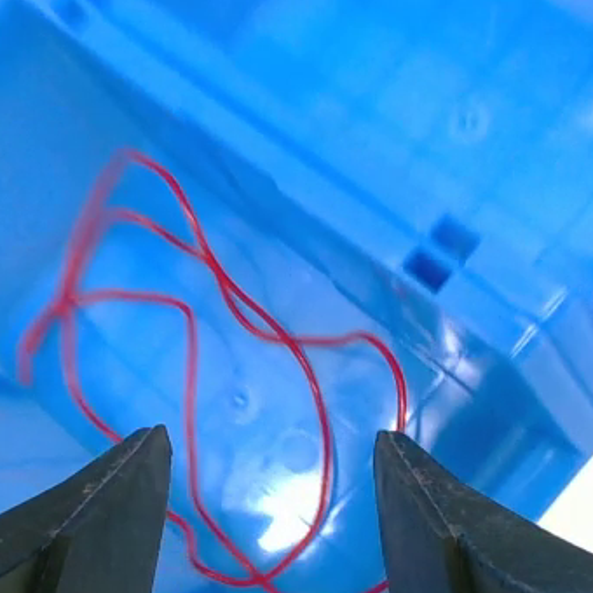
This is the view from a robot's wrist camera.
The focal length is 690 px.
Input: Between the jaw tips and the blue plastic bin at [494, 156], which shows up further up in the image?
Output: The blue plastic bin at [494, 156]
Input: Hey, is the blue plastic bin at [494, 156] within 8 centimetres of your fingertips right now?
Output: No
